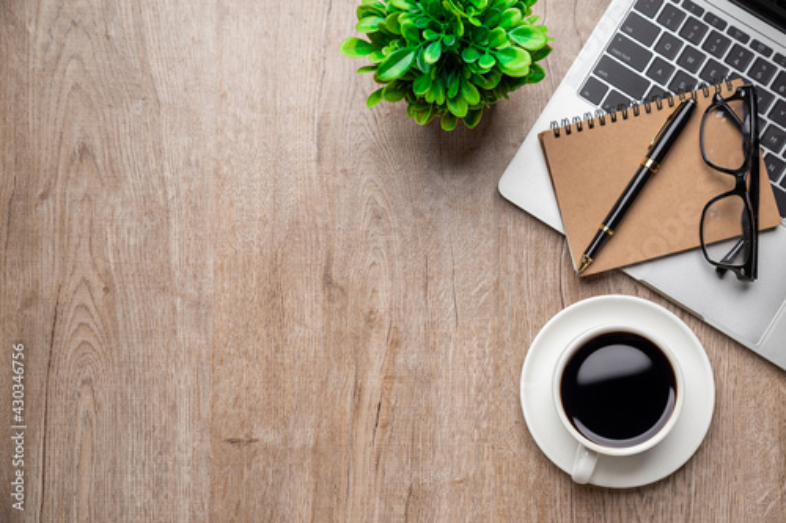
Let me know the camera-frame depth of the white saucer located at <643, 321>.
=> 0.721 m
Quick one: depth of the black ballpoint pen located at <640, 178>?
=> 0.728 m
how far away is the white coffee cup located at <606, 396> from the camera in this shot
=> 0.709 m
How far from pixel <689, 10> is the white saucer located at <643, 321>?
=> 0.226 m
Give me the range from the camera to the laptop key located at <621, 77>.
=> 0.741 m
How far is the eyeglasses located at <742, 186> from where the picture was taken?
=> 0.720 m
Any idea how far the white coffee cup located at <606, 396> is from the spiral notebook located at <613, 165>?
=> 0.164 m
